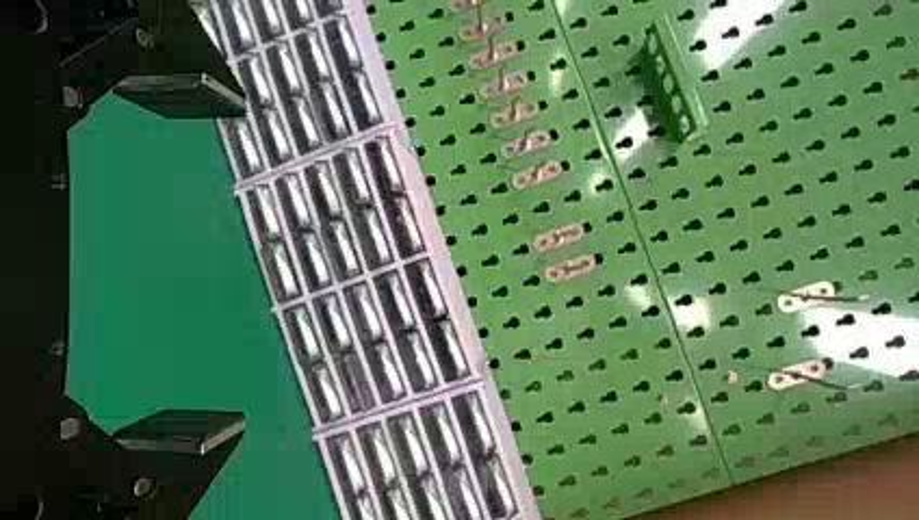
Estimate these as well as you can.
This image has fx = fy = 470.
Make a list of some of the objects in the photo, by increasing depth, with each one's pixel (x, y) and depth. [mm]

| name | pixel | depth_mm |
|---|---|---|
| green terminal block | [681, 107] | 636 |
| green perforated board | [683, 248] | 685 |

